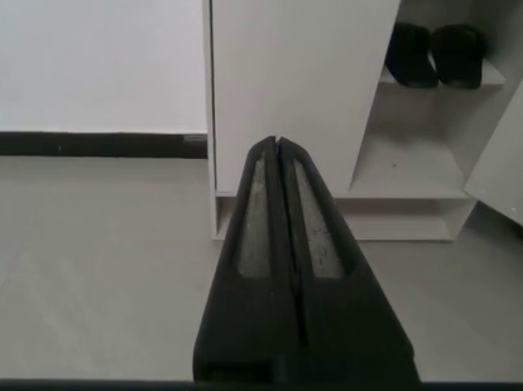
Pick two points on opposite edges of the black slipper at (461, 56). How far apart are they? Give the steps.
Physical size ≈ 8.3 cm
Edges: (432, 56), (483, 56)
Apparent size = 483 − 432 = 51 px
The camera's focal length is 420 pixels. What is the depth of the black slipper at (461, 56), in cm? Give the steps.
Distance from the camera = focal length × physical size ÷ apparent size = 420 × 8.3 ÷ 51 = 68.4 cm
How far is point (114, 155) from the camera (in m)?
1.040
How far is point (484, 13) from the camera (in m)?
0.757
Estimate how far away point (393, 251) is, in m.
0.871
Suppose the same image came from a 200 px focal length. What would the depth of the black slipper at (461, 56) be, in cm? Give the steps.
Distance from the camera = focal length × physical size ÷ apparent size = 200 × 8.3 ÷ 51 = 32.5 cm
